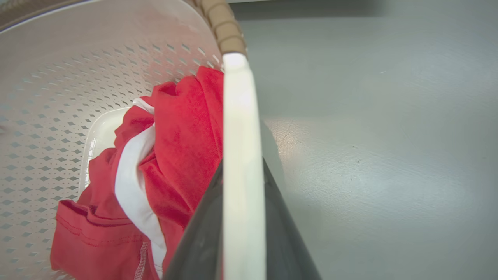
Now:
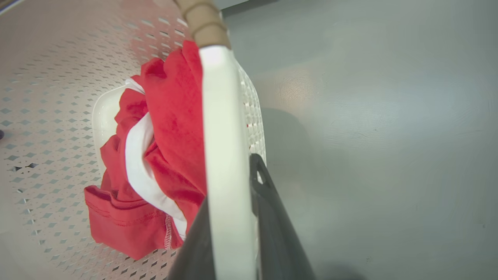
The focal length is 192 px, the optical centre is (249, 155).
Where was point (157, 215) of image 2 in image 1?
[133, 240]
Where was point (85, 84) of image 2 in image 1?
[89, 99]
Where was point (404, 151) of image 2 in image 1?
[387, 193]
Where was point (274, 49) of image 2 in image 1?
[274, 96]
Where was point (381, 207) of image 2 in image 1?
[368, 248]
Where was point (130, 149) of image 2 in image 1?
[125, 157]
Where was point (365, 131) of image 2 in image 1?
[351, 172]
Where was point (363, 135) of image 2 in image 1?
[349, 176]
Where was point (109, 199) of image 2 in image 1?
[85, 214]
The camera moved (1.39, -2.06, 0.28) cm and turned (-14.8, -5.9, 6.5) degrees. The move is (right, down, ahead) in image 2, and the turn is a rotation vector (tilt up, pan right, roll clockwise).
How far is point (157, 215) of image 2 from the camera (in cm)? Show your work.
Match in image 1: (133, 240)
Lens distortion: small
With the camera's turn undone = (133, 240) rotated by (14.8, 5.9, -6.5) degrees = (173, 193)
Parallax in y = 193 - 215 = -22 px
Pixels from centre = 193 - 155 = 38 px
Depth = (focal length * move down - pixels from centre * move ahead) / parallax = (192 * (-2.06) - 38 * 0.28) / (-22) = (-395.52 - 10.64) / (-22) = -406.16 / (-22) = 18.5 cm
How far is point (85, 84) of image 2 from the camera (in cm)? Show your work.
Match in image 1: (89, 99)
Lens distortion: small
With the camera's turn undone = (89, 99) rotated by (14.8, 5.9, -6.5) degrees = (98, 66)
Parallax in y = 66 - 84 = -18 px
Pixels from centre = 66 - 155 = -89 px
Depth = (focal length * move down - pixels from centre * move ahead) / parallax = (192 * (-2.06) - (-89) * 0.28) / (-18) = (-395.52 - (-24.92)) / (-18) = -370.6 / (-18) = 20.6 cm
